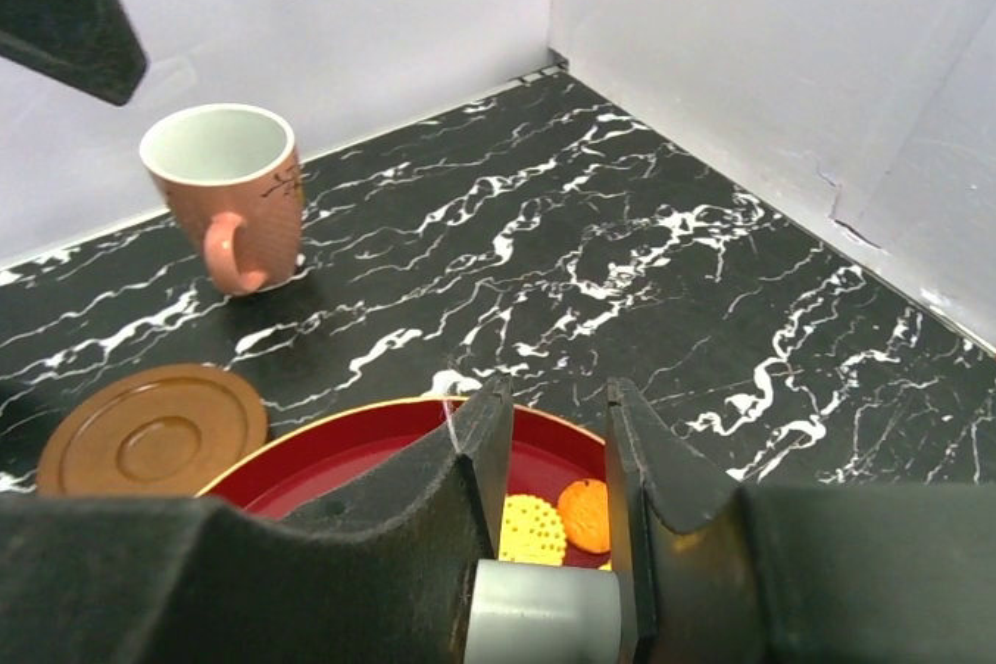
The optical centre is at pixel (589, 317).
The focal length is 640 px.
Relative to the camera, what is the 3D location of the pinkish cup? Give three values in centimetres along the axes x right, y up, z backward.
(-20.1, 7.0, -36.2)
